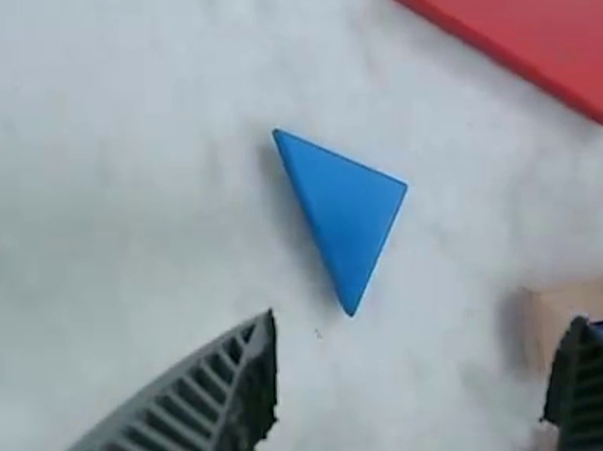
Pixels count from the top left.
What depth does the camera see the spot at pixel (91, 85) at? 16.5 centimetres.
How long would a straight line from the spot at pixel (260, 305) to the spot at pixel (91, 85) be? 6.6 centimetres.
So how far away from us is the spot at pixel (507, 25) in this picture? 17.2 centimetres.
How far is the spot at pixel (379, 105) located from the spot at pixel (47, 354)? 10.0 centimetres.
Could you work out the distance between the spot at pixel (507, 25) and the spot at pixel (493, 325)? 7.5 centimetres.
